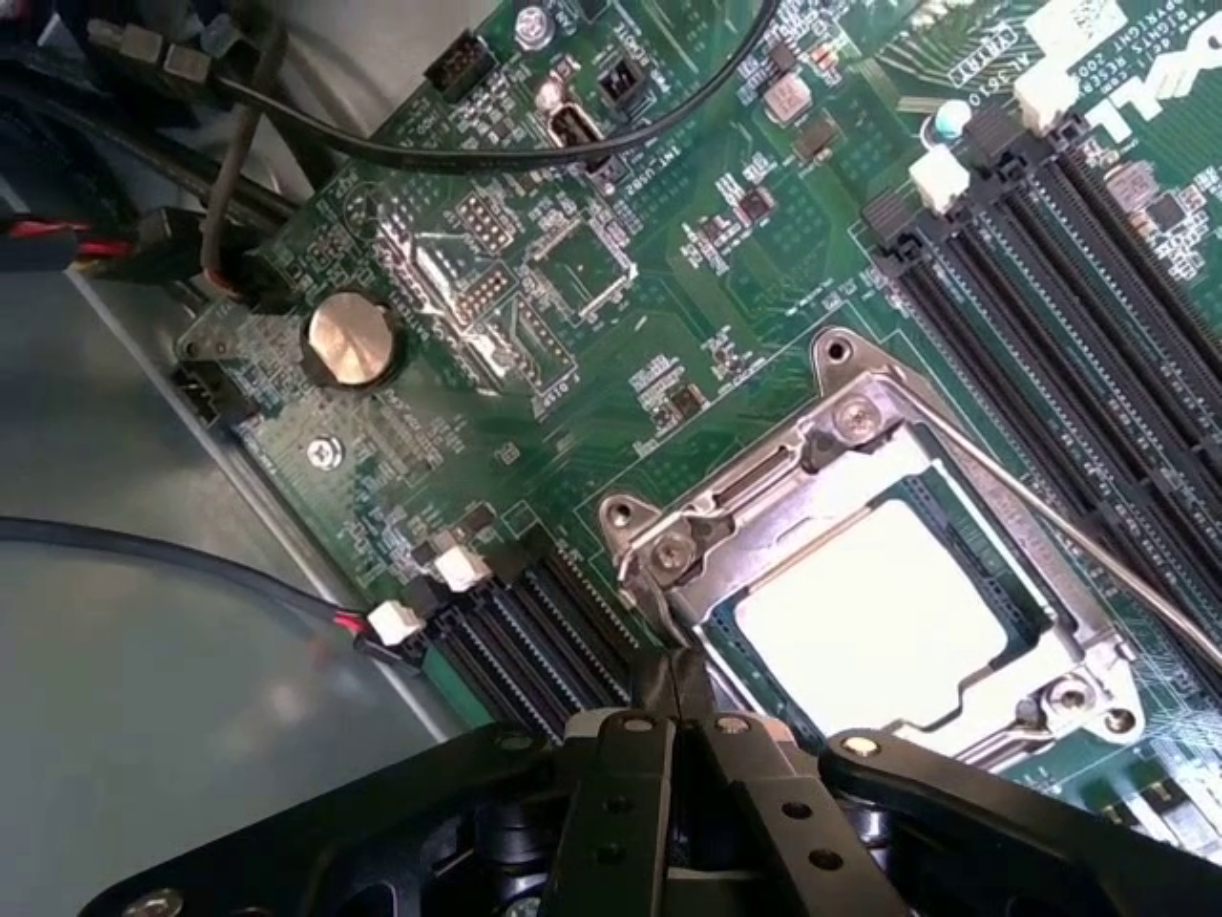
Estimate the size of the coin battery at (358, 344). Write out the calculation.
Physical size ≈ 2.0 cm
Opposite edges: (324, 299), (381, 374)
Size in the image = sqrt((381 - 324)^2 + (374 - 299)^2) = 94 px
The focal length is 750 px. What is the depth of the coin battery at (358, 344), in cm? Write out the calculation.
Depth = focal length * physical size / size in the image = 750 * 2.0 / 94 = 16.0 cm
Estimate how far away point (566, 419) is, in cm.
16.2
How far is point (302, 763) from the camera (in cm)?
13.9
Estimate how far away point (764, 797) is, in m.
0.087
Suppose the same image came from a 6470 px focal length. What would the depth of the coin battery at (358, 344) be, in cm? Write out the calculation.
Depth = focal length * physical size / size in the image = 6470 * 2.0 / 94 = 137.7 cm
